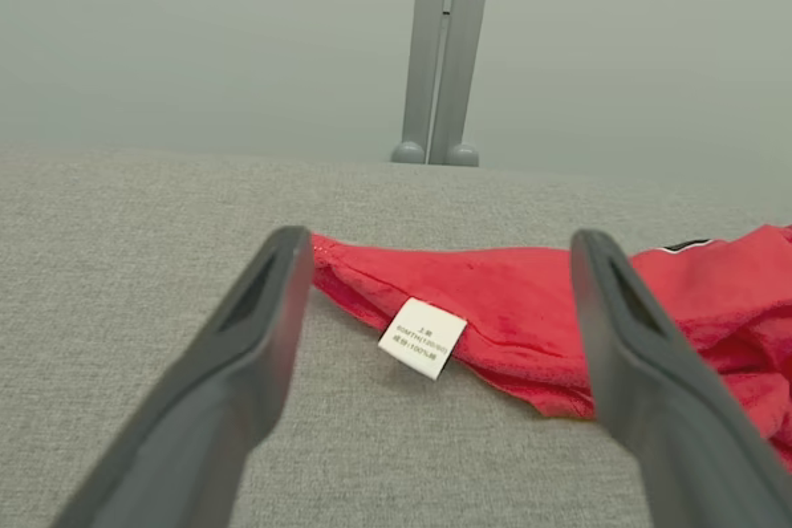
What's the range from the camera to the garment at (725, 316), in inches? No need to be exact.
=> ~9 inches
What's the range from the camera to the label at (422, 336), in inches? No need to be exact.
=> ~10 inches
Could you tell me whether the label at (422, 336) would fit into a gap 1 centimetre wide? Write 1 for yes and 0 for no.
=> 0
